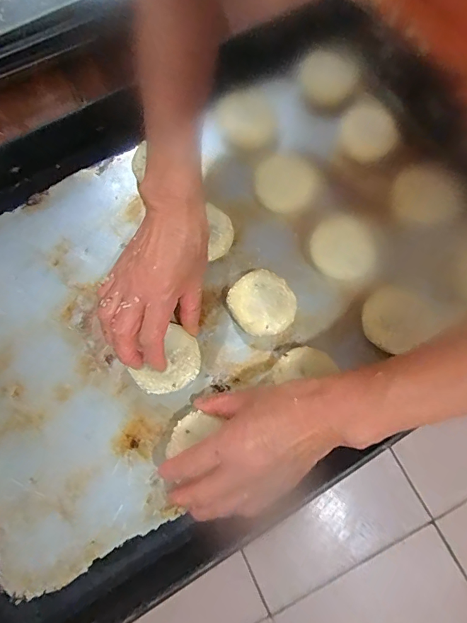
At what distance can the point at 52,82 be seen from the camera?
488mm

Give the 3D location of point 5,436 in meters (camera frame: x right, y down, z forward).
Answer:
(-0.195, 0.105, 0.366)

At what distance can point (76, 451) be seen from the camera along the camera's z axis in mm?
366

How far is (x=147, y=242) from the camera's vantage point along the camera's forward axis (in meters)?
0.323

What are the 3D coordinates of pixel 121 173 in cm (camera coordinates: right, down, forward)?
(-11.7, -14.5, 42.3)

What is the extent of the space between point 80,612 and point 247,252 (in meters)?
0.311

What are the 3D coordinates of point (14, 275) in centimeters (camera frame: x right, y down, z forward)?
(-21.2, -3.5, 39.5)

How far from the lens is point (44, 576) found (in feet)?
1.122

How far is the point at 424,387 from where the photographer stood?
0.263 meters

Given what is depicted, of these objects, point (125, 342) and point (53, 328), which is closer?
point (125, 342)

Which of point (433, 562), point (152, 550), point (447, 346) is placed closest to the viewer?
point (447, 346)

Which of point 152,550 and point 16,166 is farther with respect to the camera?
point 16,166

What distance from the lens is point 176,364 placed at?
36.3 cm

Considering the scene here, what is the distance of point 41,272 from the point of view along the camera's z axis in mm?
397

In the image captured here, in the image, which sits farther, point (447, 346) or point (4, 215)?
point (4, 215)

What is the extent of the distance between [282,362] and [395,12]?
0.394 metres

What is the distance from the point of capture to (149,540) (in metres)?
0.352

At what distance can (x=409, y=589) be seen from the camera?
44.44 inches

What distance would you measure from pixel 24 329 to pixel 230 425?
8.56 inches

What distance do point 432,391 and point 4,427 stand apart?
0.335m

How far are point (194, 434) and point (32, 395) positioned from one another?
0.494 ft

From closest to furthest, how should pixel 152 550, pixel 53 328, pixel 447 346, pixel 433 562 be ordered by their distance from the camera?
1. pixel 447 346
2. pixel 152 550
3. pixel 53 328
4. pixel 433 562

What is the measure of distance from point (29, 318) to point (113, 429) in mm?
131
